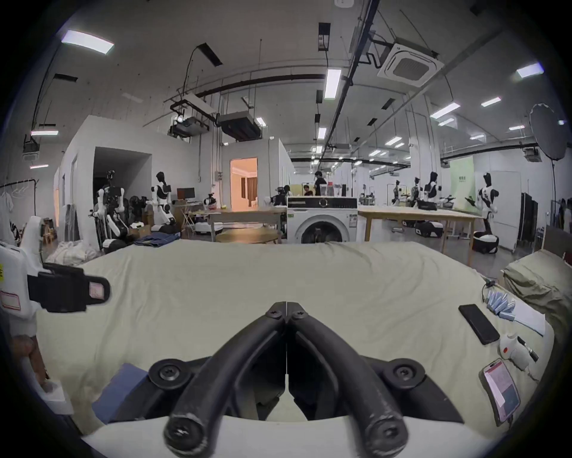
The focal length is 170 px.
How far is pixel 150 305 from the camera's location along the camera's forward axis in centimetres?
34.3

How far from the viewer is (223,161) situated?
20.155 feet

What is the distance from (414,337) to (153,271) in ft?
2.879

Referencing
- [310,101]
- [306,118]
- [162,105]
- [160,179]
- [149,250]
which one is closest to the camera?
[149,250]

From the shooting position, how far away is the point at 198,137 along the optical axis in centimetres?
534.0

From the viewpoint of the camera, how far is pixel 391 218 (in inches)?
49.10

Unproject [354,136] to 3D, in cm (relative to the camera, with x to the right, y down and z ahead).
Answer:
(387.4, -524.1, 817.0)

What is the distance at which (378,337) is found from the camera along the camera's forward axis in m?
0.269

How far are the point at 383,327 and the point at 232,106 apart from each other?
8276 mm

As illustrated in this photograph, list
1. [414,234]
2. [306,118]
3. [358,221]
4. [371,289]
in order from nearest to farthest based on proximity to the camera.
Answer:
[371,289], [358,221], [414,234], [306,118]

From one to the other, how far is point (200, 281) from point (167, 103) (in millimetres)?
7387

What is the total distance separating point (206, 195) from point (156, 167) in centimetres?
216.1

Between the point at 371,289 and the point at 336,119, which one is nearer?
the point at 371,289

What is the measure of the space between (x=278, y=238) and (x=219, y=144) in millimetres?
5935

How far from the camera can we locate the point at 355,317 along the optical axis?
34.4cm

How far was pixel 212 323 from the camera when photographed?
0.327 metres

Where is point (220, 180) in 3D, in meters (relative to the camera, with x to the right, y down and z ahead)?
(-2.583, -1.894, 6.163)

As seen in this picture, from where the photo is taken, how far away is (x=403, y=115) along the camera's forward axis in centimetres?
488.8

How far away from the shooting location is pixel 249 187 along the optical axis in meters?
7.033

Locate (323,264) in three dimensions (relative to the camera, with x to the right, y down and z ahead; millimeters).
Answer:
(153, 145, 666)

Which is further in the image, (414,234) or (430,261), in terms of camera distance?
(414,234)

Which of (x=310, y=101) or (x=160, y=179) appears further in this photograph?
(x=310, y=101)

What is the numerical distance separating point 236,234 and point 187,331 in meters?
1.697
